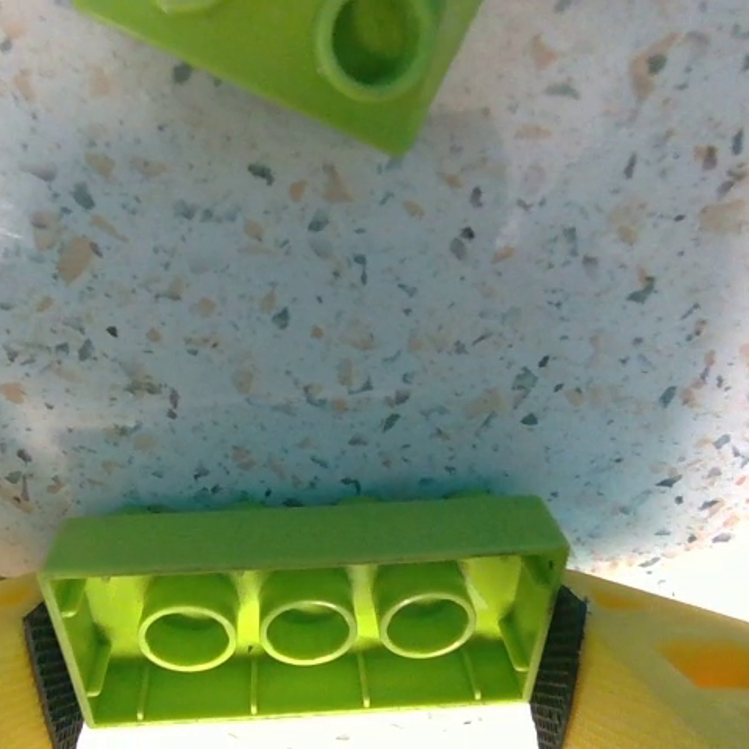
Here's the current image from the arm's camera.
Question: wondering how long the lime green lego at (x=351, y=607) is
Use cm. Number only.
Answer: 6.4

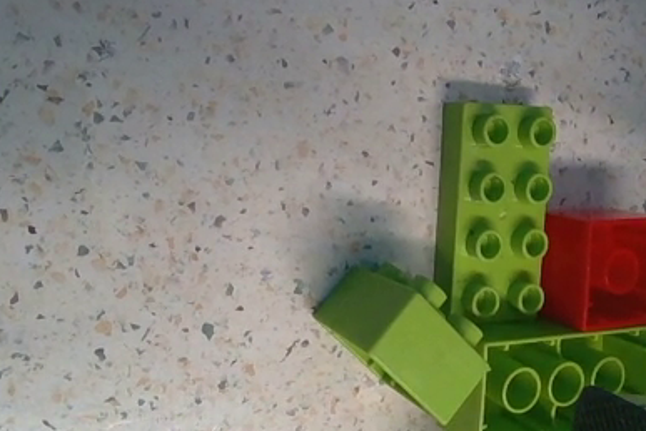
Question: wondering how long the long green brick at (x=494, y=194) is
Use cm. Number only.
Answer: 6.1

